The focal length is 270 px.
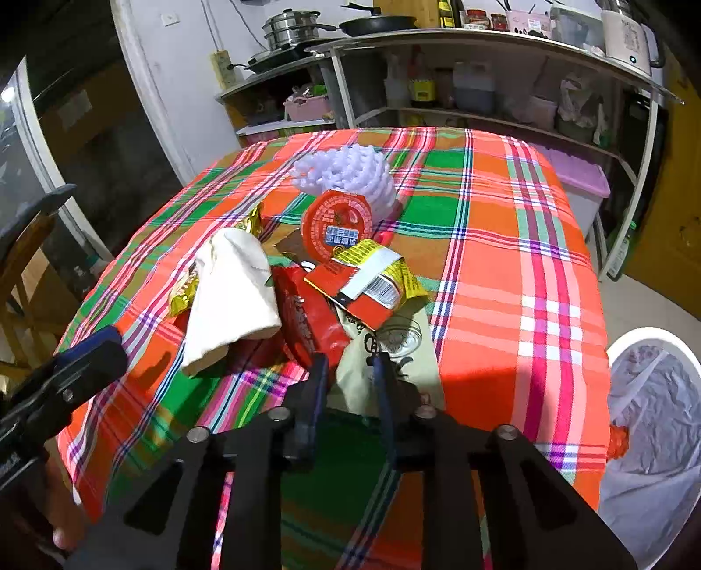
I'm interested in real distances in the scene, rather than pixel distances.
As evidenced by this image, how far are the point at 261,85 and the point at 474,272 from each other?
4.664ft

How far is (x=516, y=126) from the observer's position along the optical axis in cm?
71.7

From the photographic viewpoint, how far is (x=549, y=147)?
0.664 meters

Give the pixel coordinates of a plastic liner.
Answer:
(649, 417)

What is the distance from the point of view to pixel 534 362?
11.2 centimetres

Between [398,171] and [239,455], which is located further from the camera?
[398,171]

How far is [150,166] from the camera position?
1.913 metres

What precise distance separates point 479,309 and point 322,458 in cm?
11.4

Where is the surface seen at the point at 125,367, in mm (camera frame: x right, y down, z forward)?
(-104, 34, 90)

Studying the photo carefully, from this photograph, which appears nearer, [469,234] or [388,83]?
[469,234]

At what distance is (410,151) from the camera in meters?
0.296

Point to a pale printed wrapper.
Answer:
(394, 347)

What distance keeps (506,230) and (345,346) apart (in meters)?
0.147

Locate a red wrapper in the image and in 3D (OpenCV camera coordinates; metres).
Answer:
(316,316), at (-0.020, 0.013, 0.161)

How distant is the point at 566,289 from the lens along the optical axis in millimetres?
131

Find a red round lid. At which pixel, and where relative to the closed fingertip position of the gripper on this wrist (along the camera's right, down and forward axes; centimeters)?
[338,224], offset (-0.8, -7.8, 2.8)

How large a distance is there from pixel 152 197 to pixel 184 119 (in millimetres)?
1660

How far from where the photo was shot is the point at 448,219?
0.641 ft

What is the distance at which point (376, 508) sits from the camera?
89 millimetres

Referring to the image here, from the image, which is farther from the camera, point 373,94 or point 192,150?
point 192,150

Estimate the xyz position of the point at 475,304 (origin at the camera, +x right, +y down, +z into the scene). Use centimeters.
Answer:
(7.2, 0.5, 14.2)
